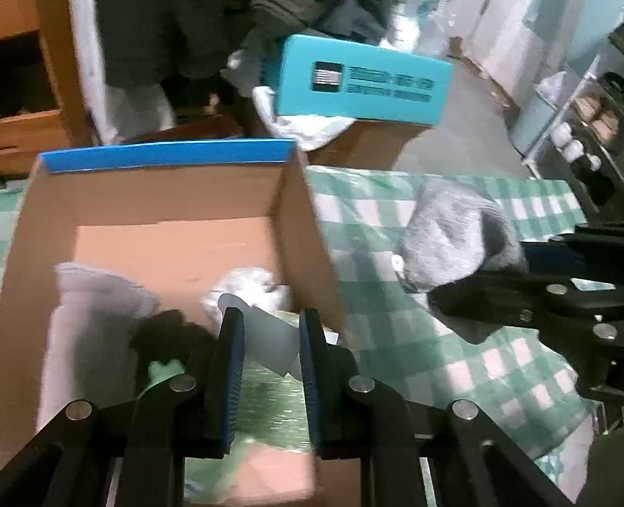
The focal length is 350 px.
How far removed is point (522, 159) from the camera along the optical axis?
1264 mm

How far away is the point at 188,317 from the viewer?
290 mm

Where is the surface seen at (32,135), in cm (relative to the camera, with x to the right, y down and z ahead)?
(-62.5, -26.1, 55.0)

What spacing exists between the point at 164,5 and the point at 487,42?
5.892 feet

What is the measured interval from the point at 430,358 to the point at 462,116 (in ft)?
4.232

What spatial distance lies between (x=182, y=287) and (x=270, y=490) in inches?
7.86

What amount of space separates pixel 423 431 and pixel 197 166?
0.259 metres

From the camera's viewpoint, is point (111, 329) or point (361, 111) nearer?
point (111, 329)

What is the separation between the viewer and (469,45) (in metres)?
1.571

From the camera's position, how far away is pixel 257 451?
0.248 metres

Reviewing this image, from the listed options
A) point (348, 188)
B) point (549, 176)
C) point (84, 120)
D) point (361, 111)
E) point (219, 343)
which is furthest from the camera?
point (549, 176)

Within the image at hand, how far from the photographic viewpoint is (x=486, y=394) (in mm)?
327

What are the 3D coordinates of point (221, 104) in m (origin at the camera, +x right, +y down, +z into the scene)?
(-0.220, -0.374, 0.783)

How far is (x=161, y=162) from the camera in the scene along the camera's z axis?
254 millimetres

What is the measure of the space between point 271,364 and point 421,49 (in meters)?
0.644

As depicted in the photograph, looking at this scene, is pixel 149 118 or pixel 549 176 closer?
pixel 149 118

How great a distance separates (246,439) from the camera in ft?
0.773

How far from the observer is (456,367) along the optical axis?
337 mm

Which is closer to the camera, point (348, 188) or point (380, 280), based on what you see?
point (380, 280)

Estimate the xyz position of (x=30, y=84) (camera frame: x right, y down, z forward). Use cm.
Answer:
(-77.7, -46.7, 63.0)

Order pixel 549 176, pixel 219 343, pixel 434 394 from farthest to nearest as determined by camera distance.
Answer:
pixel 549 176, pixel 434 394, pixel 219 343

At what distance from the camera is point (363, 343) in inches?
12.14

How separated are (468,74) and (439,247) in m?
1.942
